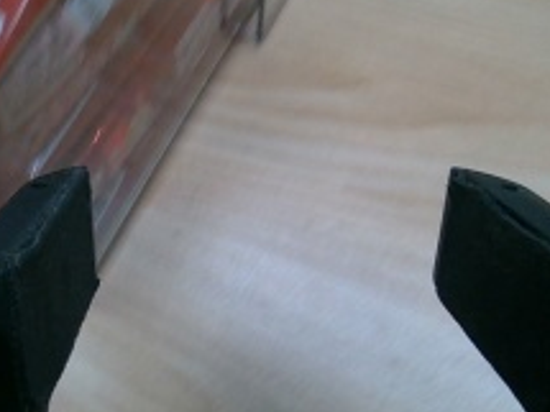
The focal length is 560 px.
Query: The spot at <379, 165> vs the spot at <385, 364>, which is nearer the lens? Answer in JSON.
Result: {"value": "spot at <385, 364>"}
Query: The spot at <474, 26> vs the spot at <165, 177>, which is nearer the lens? Answer in JSON.
Result: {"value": "spot at <165, 177>"}
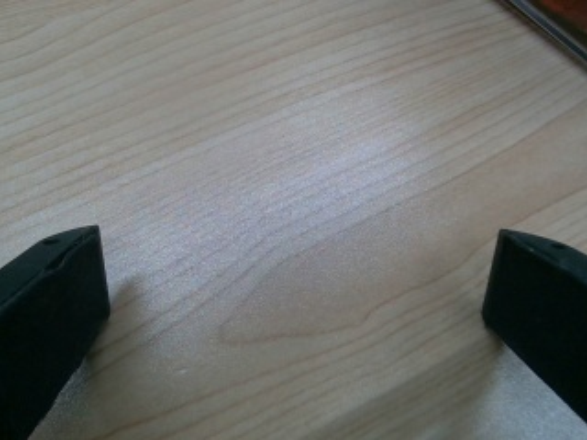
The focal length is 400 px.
Query: The spot at <512, 83> vs the spot at <222, 358>, which is nearer the lens? Answer in JSON.
Result: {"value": "spot at <222, 358>"}
Query: The spot at <342, 68> vs the spot at <301, 402>, which is nearer the lens? Answer in JSON.
Result: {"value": "spot at <301, 402>"}
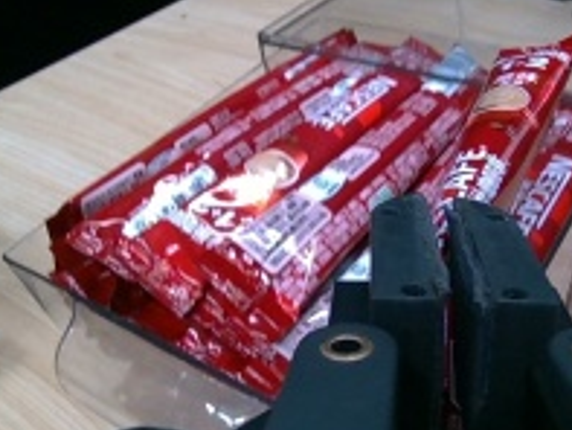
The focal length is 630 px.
Query: The spot at <68, 158> vs the spot at <564, 117>, which is nearer the lens? Answer in JSON.
Result: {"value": "spot at <564, 117>"}
Query: The spot at <341, 120> vs the spot at <547, 196>, which is nearer the lens? Answer in JSON.
Result: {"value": "spot at <547, 196>"}
